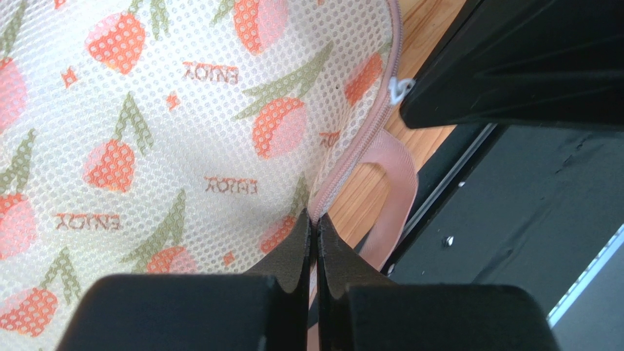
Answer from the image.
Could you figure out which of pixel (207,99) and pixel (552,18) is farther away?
pixel (207,99)

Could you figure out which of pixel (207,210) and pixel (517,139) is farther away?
pixel (517,139)

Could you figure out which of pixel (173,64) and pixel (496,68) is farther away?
pixel (173,64)

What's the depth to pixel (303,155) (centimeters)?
15.1

